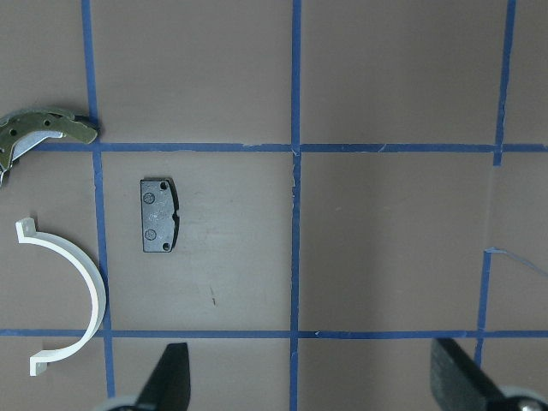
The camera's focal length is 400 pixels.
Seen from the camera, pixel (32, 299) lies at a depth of 50.4 cm.
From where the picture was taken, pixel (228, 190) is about 48.2 cm away.
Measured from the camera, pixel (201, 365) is 51.9 cm away.
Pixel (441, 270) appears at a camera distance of 49.8 cm.
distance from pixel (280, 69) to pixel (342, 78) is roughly 7.3 cm
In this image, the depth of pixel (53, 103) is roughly 46.6 cm.
